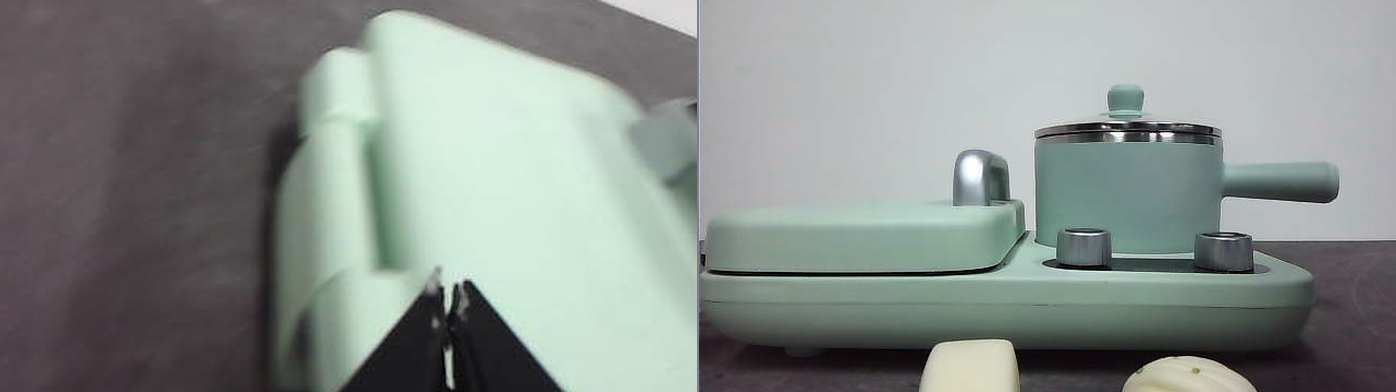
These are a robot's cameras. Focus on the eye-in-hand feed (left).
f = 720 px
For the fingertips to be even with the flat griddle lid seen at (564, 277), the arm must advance 113 millimetres.
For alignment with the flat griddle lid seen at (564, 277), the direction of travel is right.
